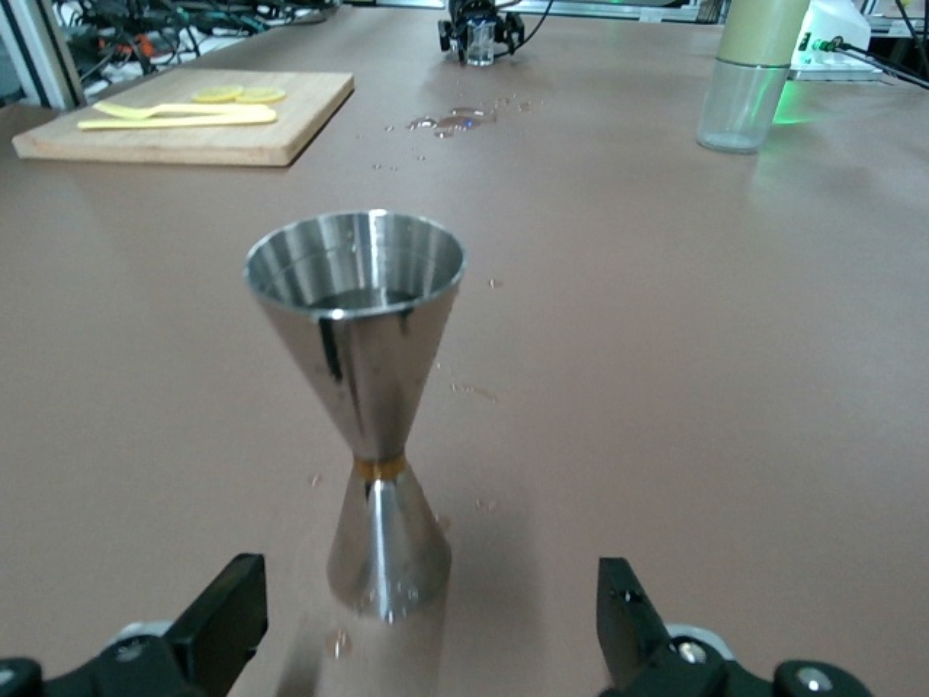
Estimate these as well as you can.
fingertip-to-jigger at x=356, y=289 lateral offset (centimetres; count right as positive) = -1.8
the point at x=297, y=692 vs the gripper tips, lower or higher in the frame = lower
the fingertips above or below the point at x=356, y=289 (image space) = below
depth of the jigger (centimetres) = 14.0
